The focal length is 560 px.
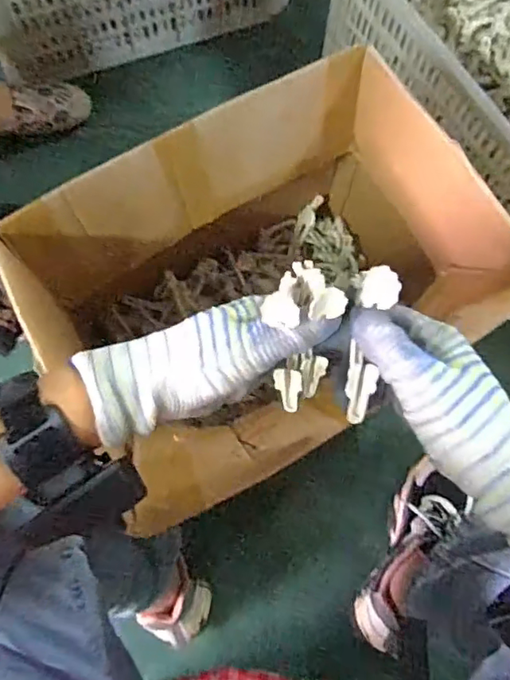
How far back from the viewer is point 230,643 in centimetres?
76.9

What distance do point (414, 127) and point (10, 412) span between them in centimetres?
42.4

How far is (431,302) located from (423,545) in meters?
0.288

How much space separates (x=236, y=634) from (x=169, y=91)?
2.898ft

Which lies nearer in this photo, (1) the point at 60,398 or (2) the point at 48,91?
(1) the point at 60,398

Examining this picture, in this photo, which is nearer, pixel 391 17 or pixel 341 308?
pixel 341 308

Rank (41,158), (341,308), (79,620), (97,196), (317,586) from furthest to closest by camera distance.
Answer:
(41,158)
(317,586)
(97,196)
(79,620)
(341,308)

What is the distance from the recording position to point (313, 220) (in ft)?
2.511

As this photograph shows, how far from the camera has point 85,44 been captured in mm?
877

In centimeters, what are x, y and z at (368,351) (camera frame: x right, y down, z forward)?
(6.5, 0.6, 31.7)

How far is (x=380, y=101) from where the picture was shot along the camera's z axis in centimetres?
53.0

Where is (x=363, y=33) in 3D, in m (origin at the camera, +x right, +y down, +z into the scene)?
(0.153, -0.434, 0.761)

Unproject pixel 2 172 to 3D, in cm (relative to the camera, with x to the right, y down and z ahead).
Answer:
(-39.2, -26.2, 85.5)

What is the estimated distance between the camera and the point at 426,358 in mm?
303

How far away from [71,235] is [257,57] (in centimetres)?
71.7

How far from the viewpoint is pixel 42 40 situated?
84.3 centimetres

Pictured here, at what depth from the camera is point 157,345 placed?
316mm

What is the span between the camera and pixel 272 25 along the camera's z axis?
0.986 metres

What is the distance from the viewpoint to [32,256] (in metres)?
0.508

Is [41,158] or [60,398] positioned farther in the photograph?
[41,158]

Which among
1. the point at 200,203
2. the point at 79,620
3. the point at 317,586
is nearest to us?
the point at 79,620

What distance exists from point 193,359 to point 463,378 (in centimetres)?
14.7

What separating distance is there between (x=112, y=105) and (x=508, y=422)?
0.870m
